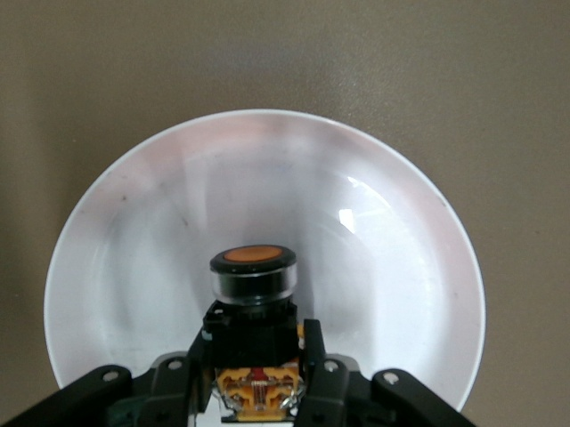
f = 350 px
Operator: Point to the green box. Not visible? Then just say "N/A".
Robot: N/A
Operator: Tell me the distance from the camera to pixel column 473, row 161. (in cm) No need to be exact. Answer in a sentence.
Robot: The depth is 15 centimetres.
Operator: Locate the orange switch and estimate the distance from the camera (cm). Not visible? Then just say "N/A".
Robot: column 253, row 307, 13 centimetres
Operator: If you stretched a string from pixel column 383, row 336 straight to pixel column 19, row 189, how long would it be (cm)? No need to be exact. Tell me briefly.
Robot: Roughly 18 centimetres in a straight line.
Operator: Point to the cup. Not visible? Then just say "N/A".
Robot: N/A
